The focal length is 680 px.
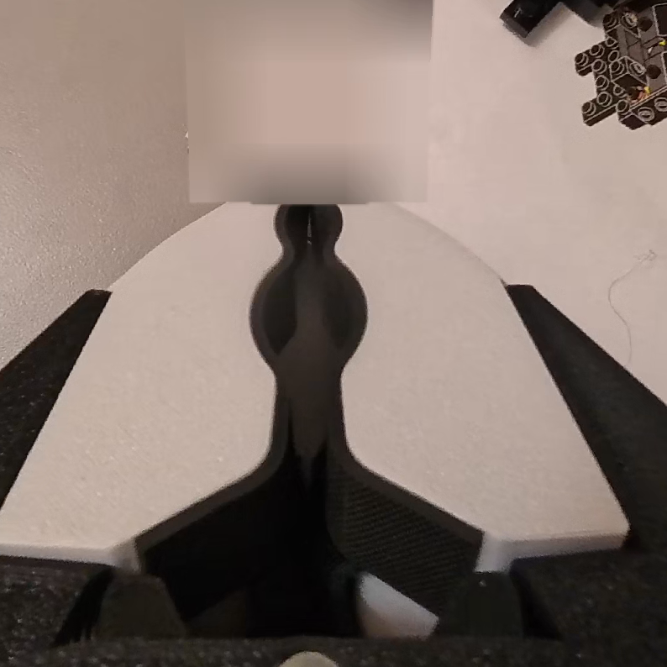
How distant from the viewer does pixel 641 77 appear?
15.5 centimetres

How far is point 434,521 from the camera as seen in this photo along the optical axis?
70mm

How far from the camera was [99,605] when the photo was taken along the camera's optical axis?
64 mm

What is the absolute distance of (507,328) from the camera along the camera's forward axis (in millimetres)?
91

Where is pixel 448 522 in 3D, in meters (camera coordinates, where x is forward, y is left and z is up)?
(0.070, -0.011, -0.017)

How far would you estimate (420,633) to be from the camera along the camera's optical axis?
0.448 feet

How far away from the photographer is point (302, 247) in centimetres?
12.0

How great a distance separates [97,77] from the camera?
0.143 meters

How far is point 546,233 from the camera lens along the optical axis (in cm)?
14.9

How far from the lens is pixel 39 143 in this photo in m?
0.140

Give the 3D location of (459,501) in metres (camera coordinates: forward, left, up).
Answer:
(0.071, -0.012, -0.016)
